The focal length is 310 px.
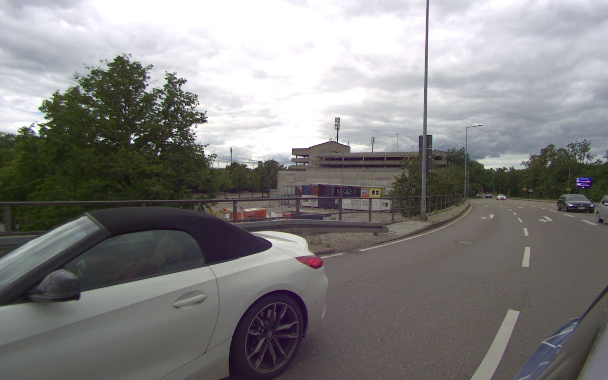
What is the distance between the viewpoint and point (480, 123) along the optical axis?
47094 mm

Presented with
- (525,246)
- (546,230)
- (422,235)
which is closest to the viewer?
(525,246)

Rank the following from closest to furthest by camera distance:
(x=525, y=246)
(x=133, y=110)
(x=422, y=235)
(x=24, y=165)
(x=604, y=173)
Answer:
(x=525, y=246), (x=422, y=235), (x=133, y=110), (x=24, y=165), (x=604, y=173)

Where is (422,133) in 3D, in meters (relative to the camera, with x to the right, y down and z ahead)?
(5.72, -2.36, 14.62)

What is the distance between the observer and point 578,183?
75.4 metres

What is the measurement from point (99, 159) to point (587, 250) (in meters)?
18.2

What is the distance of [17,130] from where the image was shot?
19.6 m

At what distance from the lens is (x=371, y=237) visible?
31.0 feet

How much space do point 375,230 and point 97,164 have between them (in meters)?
12.6

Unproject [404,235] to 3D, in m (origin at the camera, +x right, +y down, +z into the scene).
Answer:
(3.45, 1.56, 10.34)

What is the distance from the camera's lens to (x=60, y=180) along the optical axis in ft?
55.3

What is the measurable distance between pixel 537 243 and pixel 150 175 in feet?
57.0

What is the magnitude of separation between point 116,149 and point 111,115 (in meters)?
1.77

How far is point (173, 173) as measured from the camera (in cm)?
1604

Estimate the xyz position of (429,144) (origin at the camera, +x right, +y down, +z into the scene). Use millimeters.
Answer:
(5941, -1841, 14459)

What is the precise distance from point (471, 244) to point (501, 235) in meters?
2.96

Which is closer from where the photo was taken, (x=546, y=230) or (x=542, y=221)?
(x=546, y=230)

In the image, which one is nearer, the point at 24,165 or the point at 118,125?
the point at 118,125

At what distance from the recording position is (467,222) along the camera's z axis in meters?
15.4

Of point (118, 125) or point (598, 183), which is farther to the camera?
point (598, 183)

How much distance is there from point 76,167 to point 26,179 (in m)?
10.1

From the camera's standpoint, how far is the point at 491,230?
12.3m

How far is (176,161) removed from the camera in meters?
19.6
